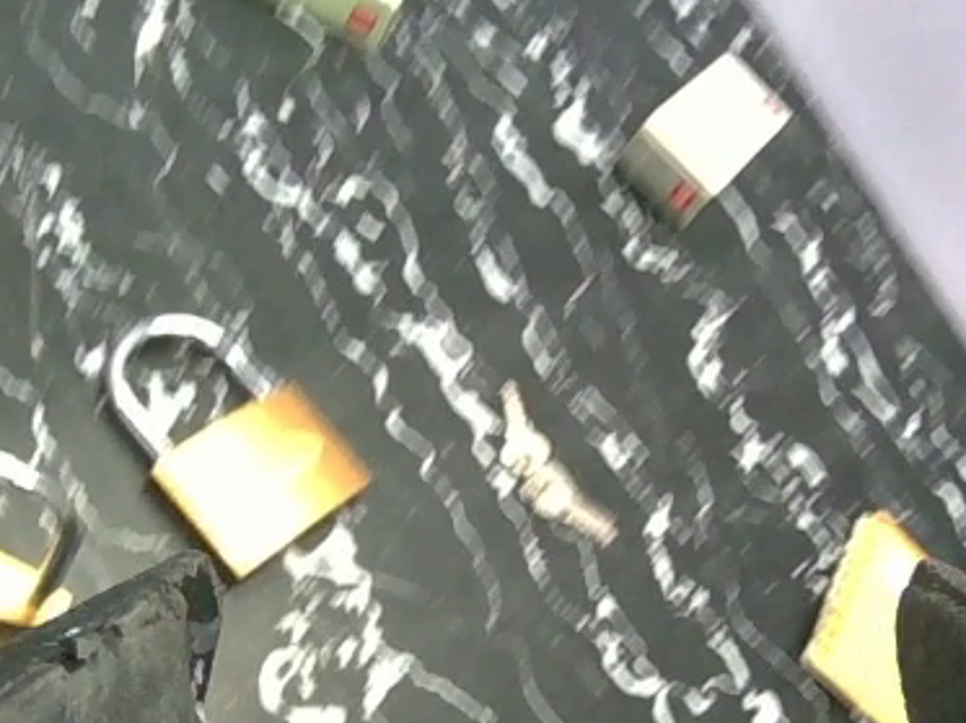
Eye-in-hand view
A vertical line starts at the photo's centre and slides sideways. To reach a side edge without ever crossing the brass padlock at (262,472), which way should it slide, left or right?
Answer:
right
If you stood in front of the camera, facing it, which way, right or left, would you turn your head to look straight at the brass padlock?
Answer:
right
